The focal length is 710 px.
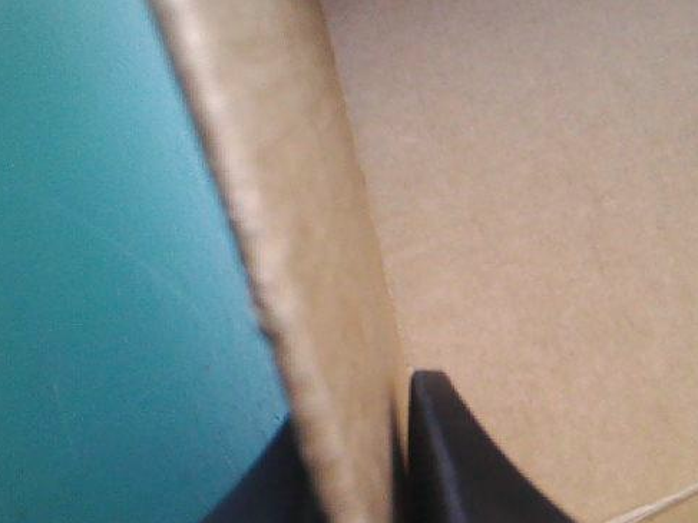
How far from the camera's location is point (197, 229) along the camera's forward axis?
1.313ft

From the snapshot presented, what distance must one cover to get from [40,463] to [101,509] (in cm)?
3.9

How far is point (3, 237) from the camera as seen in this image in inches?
15.82

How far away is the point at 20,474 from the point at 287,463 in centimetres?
32.4

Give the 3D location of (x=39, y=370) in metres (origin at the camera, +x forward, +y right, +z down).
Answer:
(0.378, -0.160, 0.056)

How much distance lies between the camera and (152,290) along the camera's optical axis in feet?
1.280

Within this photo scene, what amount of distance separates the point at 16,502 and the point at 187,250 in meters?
0.148

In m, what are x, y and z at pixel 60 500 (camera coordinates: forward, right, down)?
(0.359, -0.140, 0.117)

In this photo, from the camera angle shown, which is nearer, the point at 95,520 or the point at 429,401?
the point at 429,401

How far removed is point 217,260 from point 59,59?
16.6 cm

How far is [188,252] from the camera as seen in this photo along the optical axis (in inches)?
15.60

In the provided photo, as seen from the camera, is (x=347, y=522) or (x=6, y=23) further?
(x=6, y=23)

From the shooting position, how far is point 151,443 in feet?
1.200

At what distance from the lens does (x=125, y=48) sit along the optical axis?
43.9 centimetres

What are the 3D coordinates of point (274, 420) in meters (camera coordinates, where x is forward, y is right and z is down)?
(0.367, -0.038, 0.081)

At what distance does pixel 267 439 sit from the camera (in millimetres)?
364

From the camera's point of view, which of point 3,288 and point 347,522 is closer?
point 347,522

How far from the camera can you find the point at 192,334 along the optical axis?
0.382 meters

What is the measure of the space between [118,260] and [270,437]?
0.423 feet

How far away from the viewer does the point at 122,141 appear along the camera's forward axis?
0.419 meters

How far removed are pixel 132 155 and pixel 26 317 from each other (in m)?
0.106
